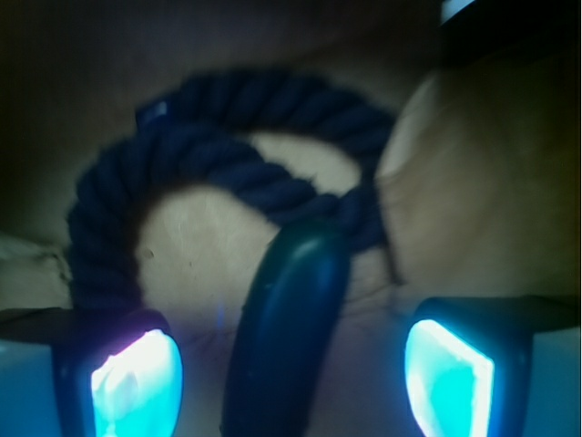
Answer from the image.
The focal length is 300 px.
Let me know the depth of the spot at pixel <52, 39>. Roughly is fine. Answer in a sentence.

Relative to the camera, the spot at pixel <52, 39> sits at a depth of 0.07 m.

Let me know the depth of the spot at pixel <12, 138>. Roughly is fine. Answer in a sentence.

Relative to the camera, the spot at pixel <12, 138> sits at a depth of 0.09 m.

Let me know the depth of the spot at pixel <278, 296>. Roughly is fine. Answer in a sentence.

Relative to the camera, the spot at pixel <278, 296> sits at a depth of 0.07 m.

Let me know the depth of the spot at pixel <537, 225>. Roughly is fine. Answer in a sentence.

Relative to the camera, the spot at pixel <537, 225> sits at a depth of 0.09 m.

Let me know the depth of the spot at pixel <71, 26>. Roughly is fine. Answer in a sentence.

Relative to the camera, the spot at pixel <71, 26> sits at a depth of 0.07 m.

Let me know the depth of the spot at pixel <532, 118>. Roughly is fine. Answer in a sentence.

Relative to the camera, the spot at pixel <532, 118> sits at a depth of 0.09 m.

